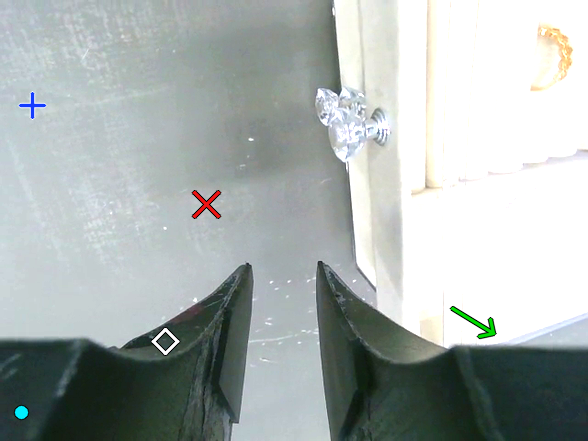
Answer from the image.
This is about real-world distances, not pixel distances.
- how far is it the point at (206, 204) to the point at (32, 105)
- About 3.8 inches.
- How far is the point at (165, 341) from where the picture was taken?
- Roughly 2.9 inches.
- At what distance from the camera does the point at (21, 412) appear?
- The camera is 1.2 inches from the point at (21, 412).
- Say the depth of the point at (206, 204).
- I'd say 8.4 inches.
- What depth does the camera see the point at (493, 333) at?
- Depth: 6.9 inches.
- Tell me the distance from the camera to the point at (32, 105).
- Close to 6.8 inches.
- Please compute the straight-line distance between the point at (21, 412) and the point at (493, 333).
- They're about 7.6 inches apart.
